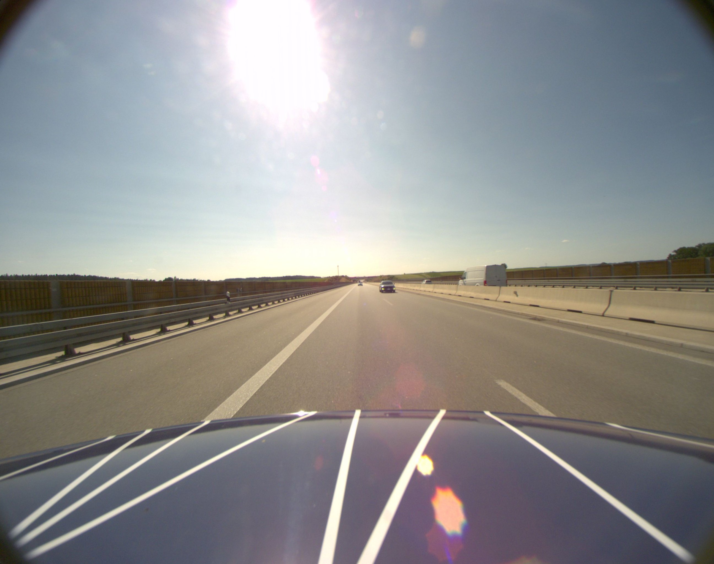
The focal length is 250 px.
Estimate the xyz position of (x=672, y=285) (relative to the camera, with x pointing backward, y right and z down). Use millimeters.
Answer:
(-16711, 20945, 37)

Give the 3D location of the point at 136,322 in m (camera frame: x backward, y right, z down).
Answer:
(-8.61, -7.60, 1.29)

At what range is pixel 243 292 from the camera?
16.6 m

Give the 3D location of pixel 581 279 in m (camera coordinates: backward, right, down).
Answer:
(-25.22, 22.41, -0.55)

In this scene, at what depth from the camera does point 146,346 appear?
22.7 feet

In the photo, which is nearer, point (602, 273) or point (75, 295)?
point (75, 295)

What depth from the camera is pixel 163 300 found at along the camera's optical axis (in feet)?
32.2

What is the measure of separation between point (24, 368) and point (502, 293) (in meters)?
16.9

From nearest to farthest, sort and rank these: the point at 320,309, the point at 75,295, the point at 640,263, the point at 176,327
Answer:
1. the point at 75,295
2. the point at 176,327
3. the point at 320,309
4. the point at 640,263

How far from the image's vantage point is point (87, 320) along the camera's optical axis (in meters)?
7.07

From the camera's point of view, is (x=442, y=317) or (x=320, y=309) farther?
(x=320, y=309)

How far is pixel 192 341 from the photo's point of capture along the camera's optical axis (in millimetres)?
7620

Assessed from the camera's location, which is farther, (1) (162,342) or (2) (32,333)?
(1) (162,342)

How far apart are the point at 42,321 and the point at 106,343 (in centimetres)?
154

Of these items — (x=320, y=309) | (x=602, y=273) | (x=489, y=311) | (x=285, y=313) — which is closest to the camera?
(x=489, y=311)

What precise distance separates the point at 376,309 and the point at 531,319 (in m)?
7.49

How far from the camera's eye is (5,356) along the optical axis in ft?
14.6

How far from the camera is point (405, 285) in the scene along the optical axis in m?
42.3

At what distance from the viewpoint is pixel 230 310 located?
12.1m

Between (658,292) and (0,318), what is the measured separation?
31.3 metres

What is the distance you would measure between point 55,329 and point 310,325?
6.52 m

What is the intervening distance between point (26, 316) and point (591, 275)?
3527cm

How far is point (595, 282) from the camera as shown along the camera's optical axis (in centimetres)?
2221
